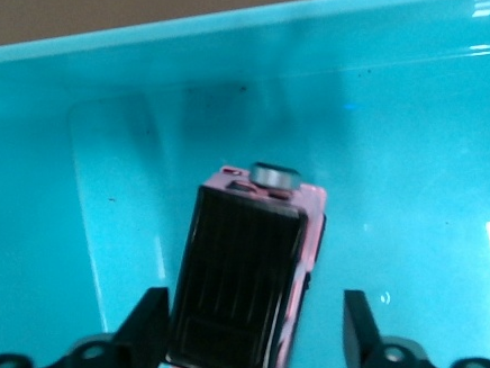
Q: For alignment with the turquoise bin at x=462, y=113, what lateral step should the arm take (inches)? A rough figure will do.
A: Right by 3 inches.
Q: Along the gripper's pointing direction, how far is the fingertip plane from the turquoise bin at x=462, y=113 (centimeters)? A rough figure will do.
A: 3 centimeters.
